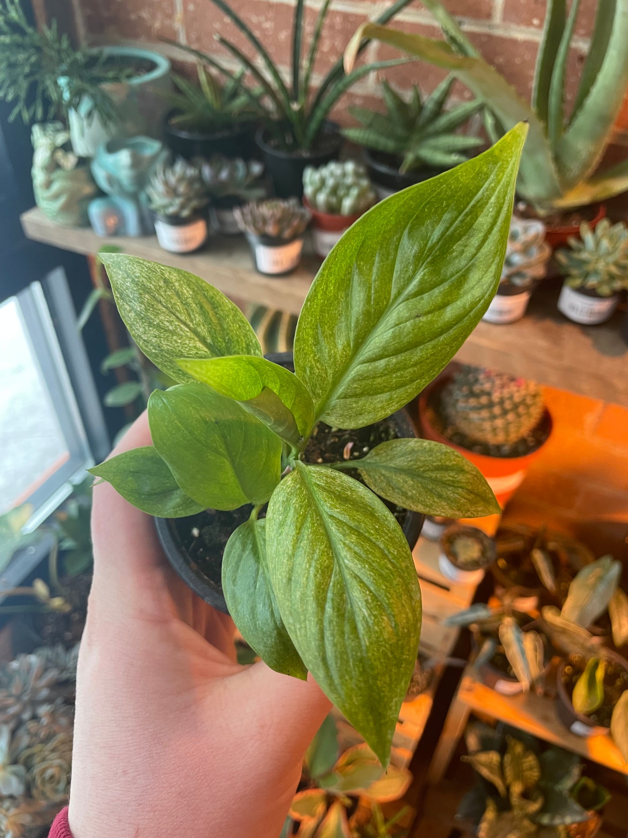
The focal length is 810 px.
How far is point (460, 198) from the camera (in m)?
0.436
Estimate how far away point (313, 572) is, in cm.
44.6
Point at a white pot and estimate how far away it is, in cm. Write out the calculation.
Location: (585, 307)
Opposite edges: (559, 301), (614, 311)
Size in the image = √((614 - 559)² + (311 - 301)²) = 56 px
Real size ≈ 5.4 cm
Distance from the camera = focal length × real size / size in the image = 810 × 5.4 / 56 = 78.1 cm
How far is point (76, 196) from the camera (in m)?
0.905
